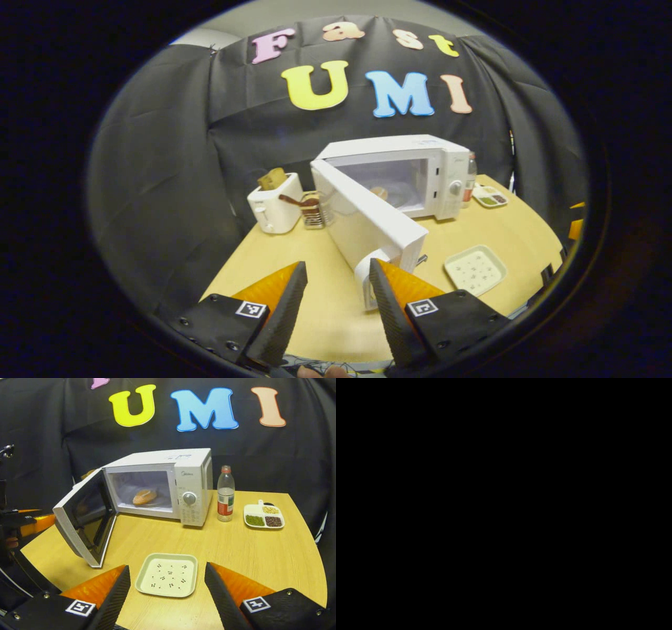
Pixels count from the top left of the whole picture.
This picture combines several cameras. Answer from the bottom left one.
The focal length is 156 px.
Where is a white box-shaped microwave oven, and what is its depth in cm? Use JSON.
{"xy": [163, 484], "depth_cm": 65.1}
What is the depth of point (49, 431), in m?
0.83
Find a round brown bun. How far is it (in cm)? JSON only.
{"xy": [144, 496], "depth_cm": 67.6}
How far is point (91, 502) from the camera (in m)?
0.47
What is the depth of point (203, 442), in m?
0.72
